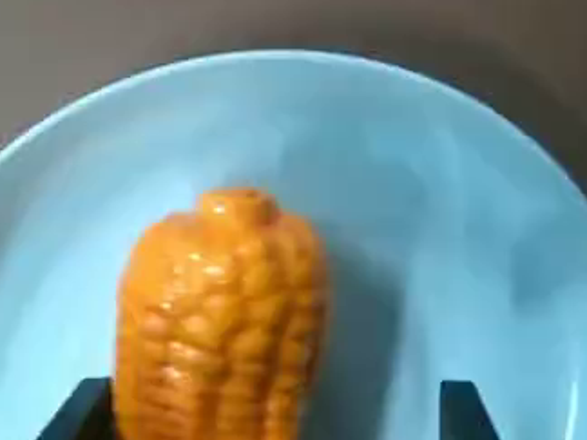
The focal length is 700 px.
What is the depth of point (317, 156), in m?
0.17
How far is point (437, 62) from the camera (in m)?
0.17
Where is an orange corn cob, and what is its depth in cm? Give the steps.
Position in the image: (220, 350)
Endpoints: (115, 382), (308, 393)
Size in the image = √((308 − 115)² + (393 − 382)²) = 193 px
True size ≈ 3.9 cm
Distance from the camera = focal length × true size / size in the image = 700 × 3.9 / 193 = 14.1 cm
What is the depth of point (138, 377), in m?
0.14
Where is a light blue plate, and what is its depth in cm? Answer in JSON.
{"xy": [500, 259], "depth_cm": 18.1}
